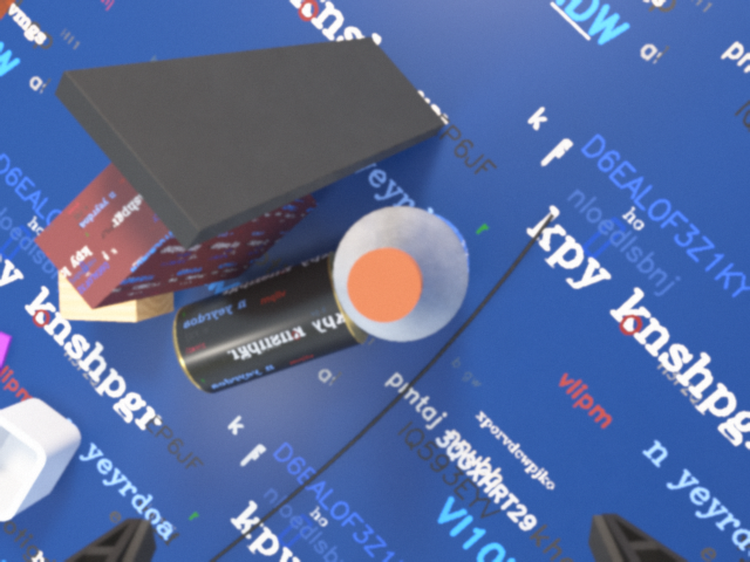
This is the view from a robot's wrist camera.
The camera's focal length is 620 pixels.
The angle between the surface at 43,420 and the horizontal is 90 deg.
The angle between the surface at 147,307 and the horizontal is 90 deg.
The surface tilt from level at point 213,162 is 63 deg.
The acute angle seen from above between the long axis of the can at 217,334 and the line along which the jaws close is 19 deg.
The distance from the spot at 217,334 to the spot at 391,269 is 8 inches.
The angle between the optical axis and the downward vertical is 10 deg.
